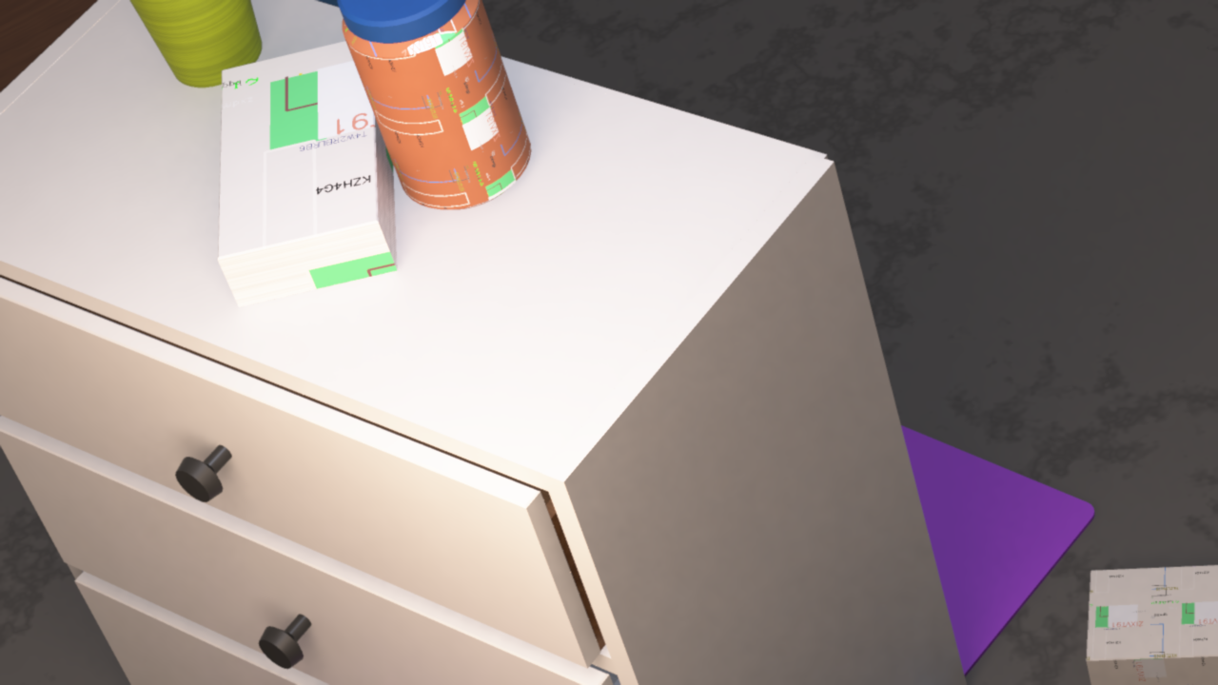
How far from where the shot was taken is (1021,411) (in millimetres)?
2127

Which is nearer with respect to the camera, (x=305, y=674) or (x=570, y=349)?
(x=570, y=349)

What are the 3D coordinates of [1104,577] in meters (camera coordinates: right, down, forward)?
(0.307, 0.146, 1.973)

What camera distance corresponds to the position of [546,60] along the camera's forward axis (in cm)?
250.9

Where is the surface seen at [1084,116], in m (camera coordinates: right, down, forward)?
(0.346, -0.165, 2.316)

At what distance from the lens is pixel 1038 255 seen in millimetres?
2227

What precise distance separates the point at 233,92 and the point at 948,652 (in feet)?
1.82

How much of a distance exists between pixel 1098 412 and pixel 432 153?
0.62m

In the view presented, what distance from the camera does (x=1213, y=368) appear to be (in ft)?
6.93

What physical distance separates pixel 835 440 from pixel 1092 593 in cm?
29.7

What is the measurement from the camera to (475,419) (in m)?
1.59

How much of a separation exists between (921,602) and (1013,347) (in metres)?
0.33

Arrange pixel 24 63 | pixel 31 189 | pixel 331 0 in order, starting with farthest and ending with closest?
pixel 24 63 > pixel 331 0 > pixel 31 189

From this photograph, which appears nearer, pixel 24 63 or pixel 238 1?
pixel 238 1

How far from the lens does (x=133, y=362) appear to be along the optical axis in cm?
172.7

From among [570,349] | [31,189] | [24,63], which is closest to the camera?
[570,349]

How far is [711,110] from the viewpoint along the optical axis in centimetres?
241.9

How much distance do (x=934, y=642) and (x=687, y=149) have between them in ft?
1.28

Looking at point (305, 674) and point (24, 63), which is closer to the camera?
point (305, 674)

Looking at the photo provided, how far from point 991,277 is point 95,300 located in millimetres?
736

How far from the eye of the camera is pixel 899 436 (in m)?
1.81

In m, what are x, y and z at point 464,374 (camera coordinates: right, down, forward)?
(-0.073, 0.016, 1.617)

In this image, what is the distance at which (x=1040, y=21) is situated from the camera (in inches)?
94.54
